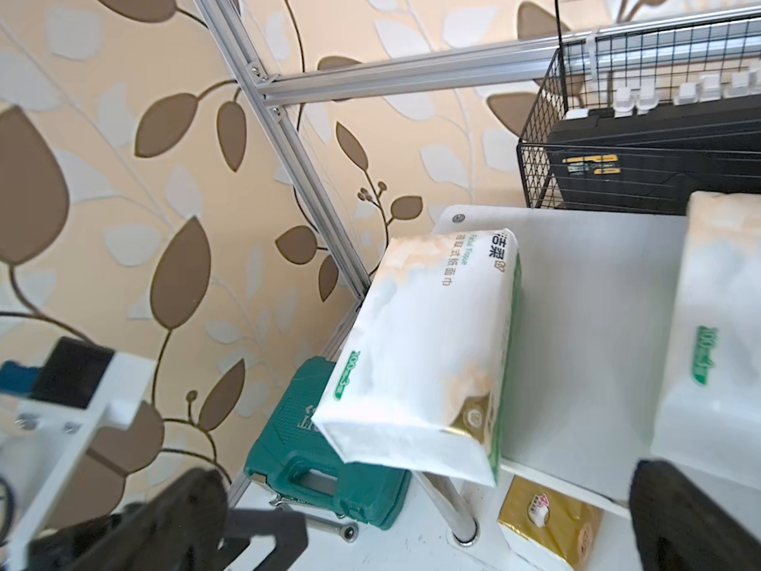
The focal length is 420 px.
What's the distance between the gripper's fingertips and the white pack at (410, 400)? 103mm.
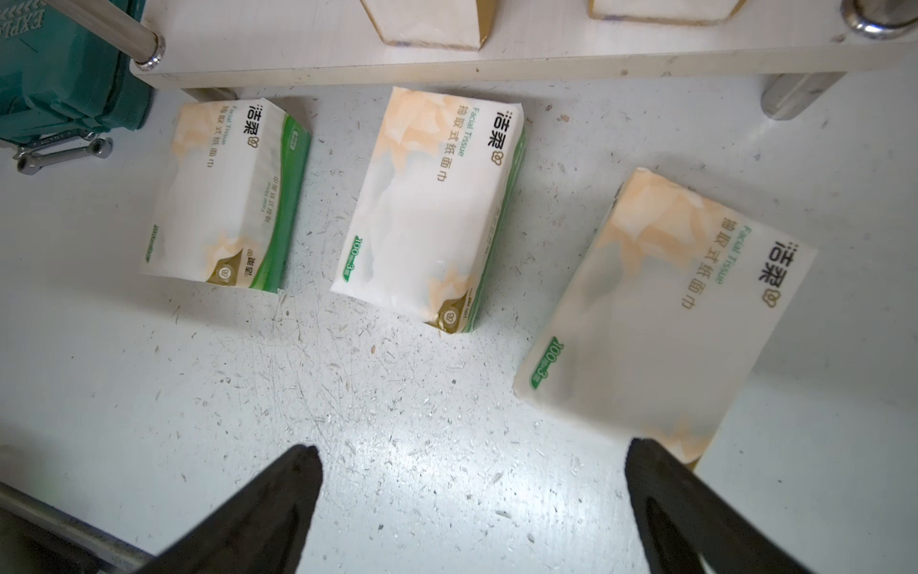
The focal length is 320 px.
What's the distance between the gripper's fingertips and the white shelf board at (234, 42)? 312mm.
